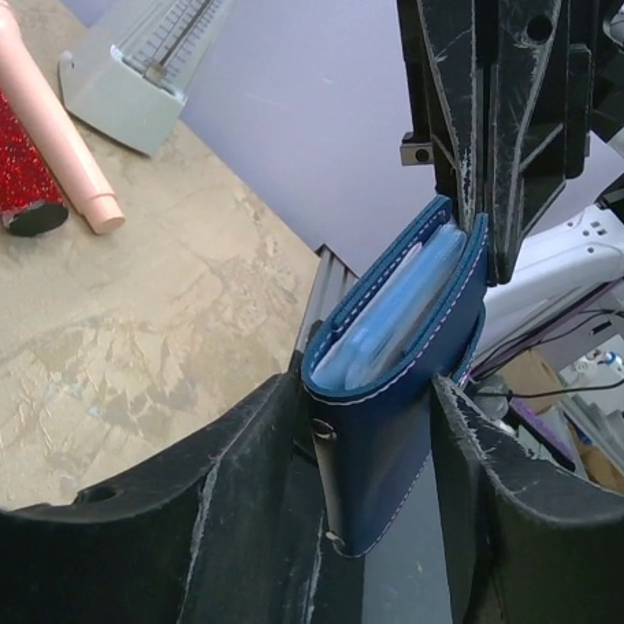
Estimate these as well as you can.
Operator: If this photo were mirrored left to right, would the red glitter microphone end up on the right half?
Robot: Yes.
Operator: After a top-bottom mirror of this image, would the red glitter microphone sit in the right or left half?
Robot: Left.
